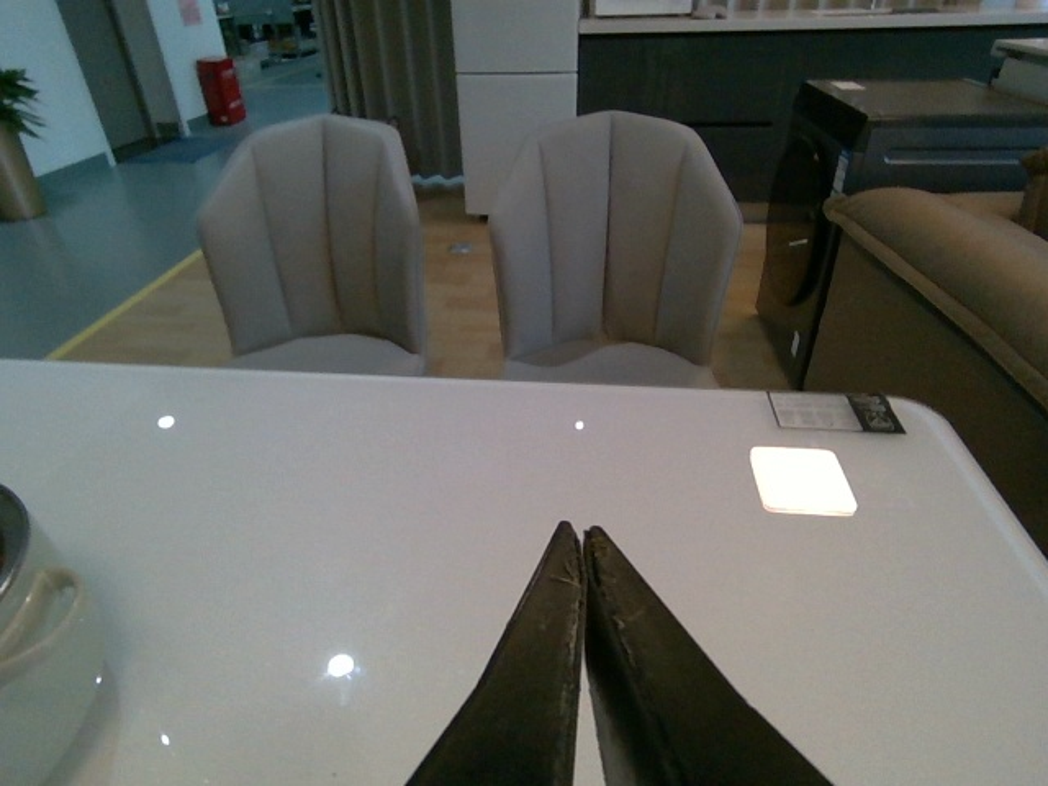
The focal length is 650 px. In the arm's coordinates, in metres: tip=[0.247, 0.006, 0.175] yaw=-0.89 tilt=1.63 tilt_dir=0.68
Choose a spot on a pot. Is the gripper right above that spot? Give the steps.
Pot: pixel (49, 614)
Spot straight below the gripper: (575, 546)
Error right in the picture ~ -0.294 m
Error up in the picture ~ 0.201 m (measured parallel to the ground, though from here the point appears below the landing spot)
Picture right, in the arm's axes = (cos(yaw), sin(yaw)) = (cos(-0.89), sin(-0.89)) = (0.629, -0.777)
Picture up, in the arm's axes = (-sin(yaw), cos(yaw)) = (0.777, 0.629)
Move = error right * picture right + error up * picture up = -0.294 * (0.629, -0.777) + 0.201 * (0.777, 0.629) = (-0.029, 0.355) m
New position = tip + move = (0.247, 0.006) + (-0.029, 0.355) = (0.218, 0.361) m
Distance to move = sqrt((-0.029)**2 + 0.355**2) = 0.356 m
Lined up (within 0.02 m)? 0.356 >= 0.02, so no
